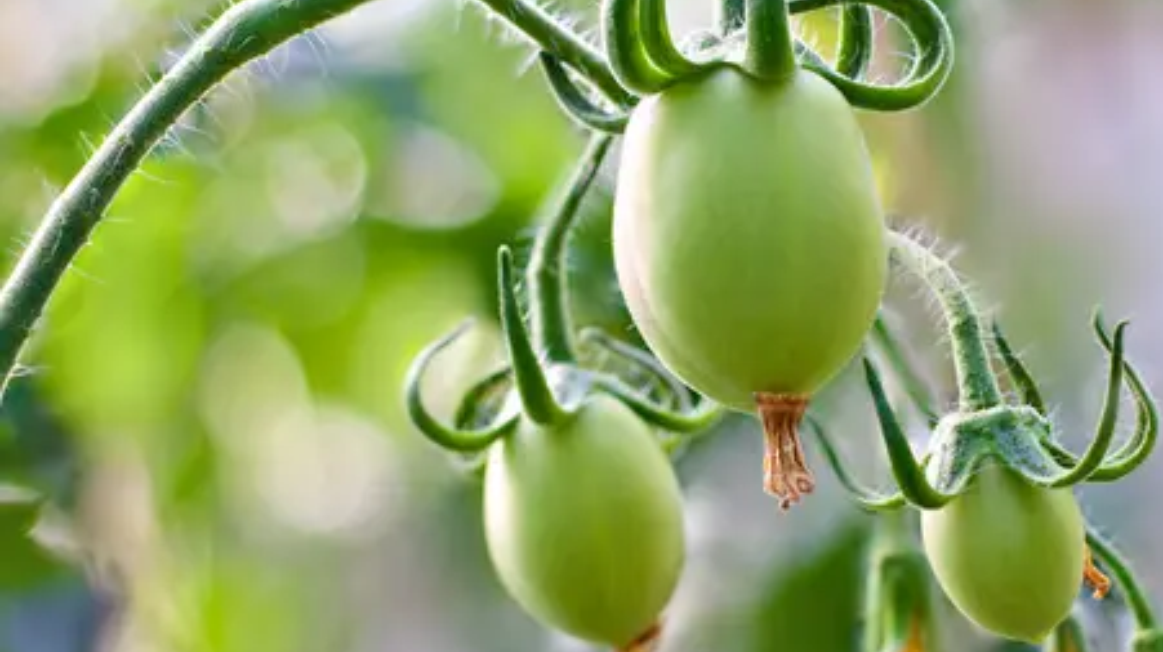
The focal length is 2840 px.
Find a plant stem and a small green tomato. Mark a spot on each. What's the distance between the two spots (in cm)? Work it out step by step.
Plant stem: at (555, 258), depth ≈ 20.3 cm
Small green tomato: at (754, 243), depth ≈ 16.6 cm
Offset in the image plane ≈ 1.4 cm
Depth offset = 20.3 - 16.6 = 3.7 cm
Straight-line distance = sqrt(offset in the image plane^2 + depth offset^2) = sqrt(1.4^2 + 3.7^2) = 4.0 cm
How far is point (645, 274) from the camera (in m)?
0.169
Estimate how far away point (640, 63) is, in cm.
16.8
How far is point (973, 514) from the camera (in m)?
0.186
